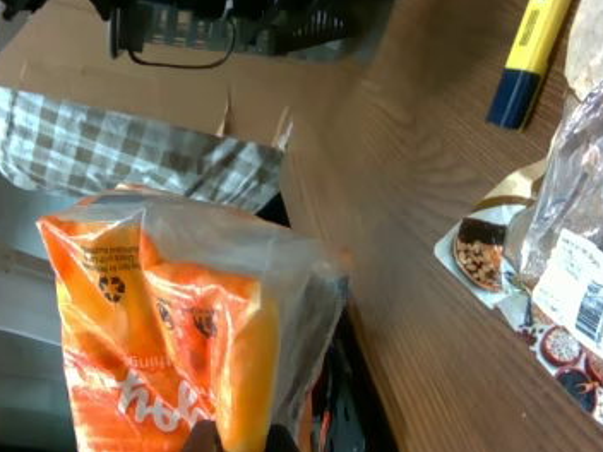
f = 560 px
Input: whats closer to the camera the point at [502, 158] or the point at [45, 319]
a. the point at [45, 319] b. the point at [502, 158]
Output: b. the point at [502, 158]
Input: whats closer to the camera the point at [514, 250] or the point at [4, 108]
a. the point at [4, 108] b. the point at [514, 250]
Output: b. the point at [514, 250]
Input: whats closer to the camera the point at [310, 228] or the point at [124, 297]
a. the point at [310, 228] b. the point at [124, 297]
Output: b. the point at [124, 297]
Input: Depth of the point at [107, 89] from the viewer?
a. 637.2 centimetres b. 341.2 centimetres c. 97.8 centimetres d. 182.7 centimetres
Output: c. 97.8 centimetres
